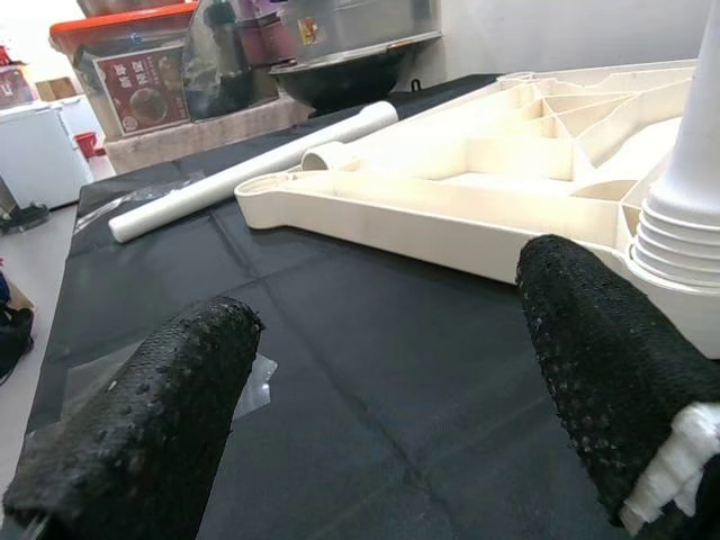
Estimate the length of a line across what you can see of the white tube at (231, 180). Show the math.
Actual size ~ 38.0 cm
Endpoints: (112, 233), (394, 109)
Size in the image = sqrt((394 - 112)**2 + (233 - 109)**2) = 308 px
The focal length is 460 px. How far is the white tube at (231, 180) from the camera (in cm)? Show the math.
Depth = focal length * actual size / size in the image = 460 * 38.0 / 308 = 56.8 cm
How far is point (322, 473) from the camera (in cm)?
18.2
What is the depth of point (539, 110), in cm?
47.4
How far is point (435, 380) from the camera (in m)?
0.216
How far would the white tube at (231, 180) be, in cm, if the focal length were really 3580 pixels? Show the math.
Depth = focal length * actual size / size in the image = 3580 * 38.0 / 308 = 441.7 cm
